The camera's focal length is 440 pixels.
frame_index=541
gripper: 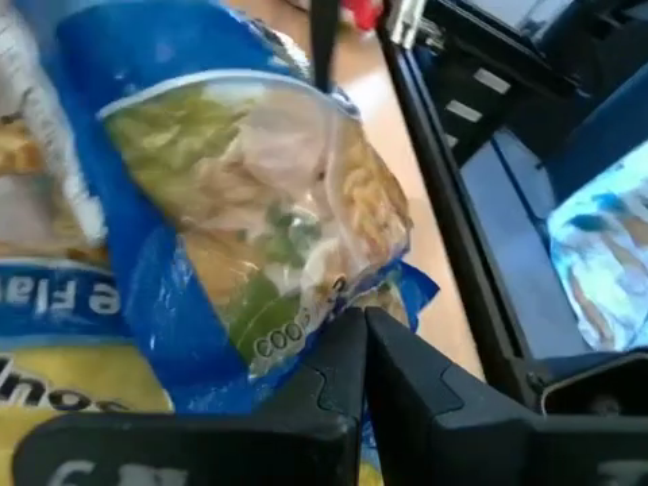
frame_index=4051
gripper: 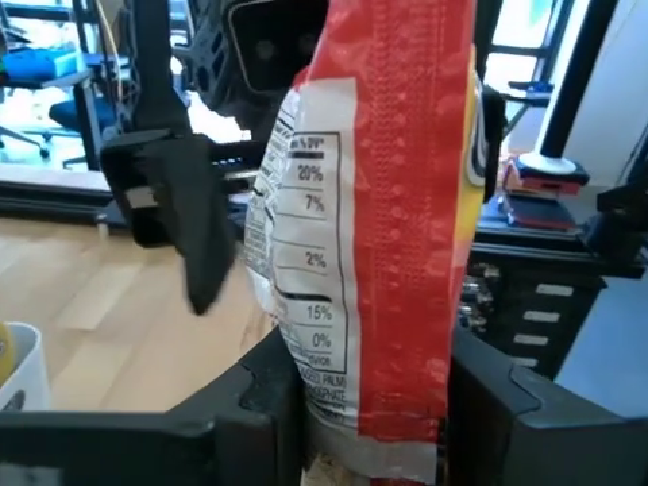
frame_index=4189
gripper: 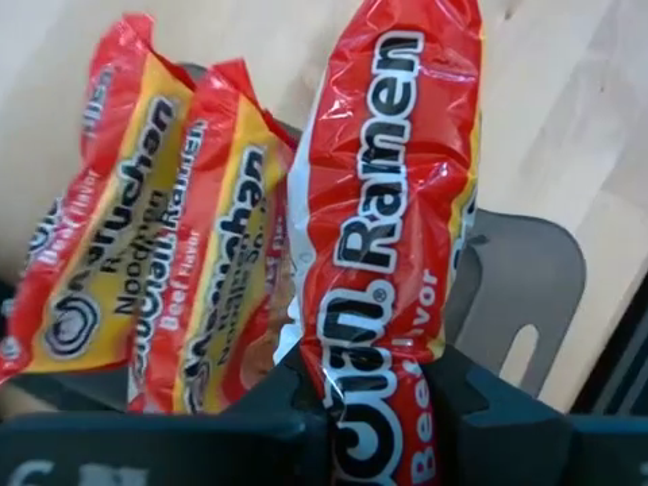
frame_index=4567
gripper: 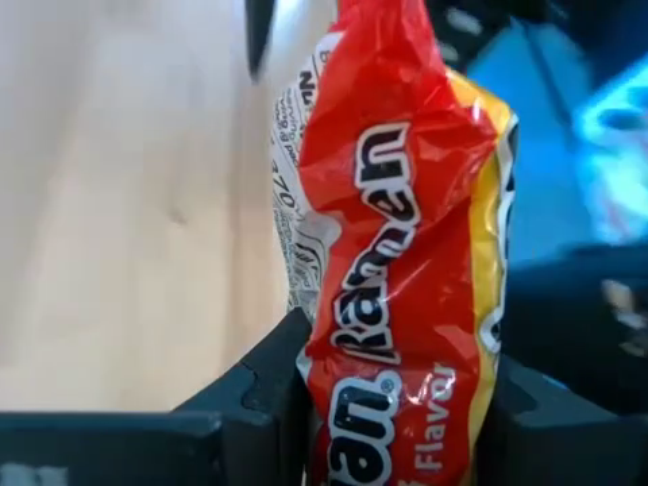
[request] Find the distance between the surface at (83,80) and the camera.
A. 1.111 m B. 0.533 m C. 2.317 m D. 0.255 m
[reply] D. 0.255 m
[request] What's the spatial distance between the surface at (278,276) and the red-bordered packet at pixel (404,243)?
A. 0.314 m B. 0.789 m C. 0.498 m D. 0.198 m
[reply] D. 0.198 m
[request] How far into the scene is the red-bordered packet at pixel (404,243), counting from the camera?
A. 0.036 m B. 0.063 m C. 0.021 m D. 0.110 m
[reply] B. 0.063 m
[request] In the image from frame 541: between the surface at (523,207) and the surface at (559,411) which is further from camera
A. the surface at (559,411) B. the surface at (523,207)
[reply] B. the surface at (523,207)
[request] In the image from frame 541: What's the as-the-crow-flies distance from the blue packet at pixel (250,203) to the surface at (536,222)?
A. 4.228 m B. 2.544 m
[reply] B. 2.544 m
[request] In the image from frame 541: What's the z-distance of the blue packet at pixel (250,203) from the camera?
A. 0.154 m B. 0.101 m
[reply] B. 0.101 m
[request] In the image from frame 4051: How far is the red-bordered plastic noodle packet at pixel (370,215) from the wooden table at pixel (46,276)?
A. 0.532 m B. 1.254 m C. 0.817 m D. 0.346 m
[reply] A. 0.532 m
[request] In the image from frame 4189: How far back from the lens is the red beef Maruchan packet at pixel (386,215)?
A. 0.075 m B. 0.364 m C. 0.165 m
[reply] A. 0.075 m
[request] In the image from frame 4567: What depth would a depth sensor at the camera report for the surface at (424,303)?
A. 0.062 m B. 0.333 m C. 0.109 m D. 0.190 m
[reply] A. 0.062 m
